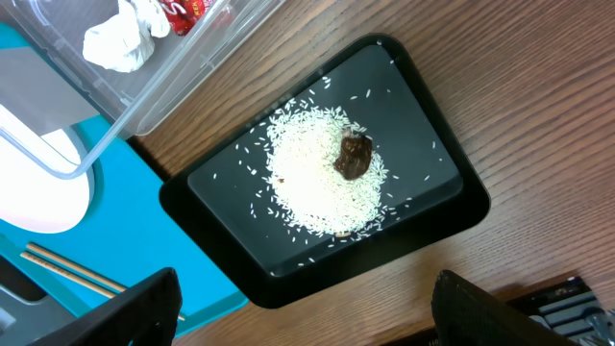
Q1. Teleop check — nudging the hand 5 in forward, would it still be short of the black tray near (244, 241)?
A1. yes

Q2. Could you work out how far sideways the hand has to go to line up with the black tray, in inches?
A2. 2.9 in left

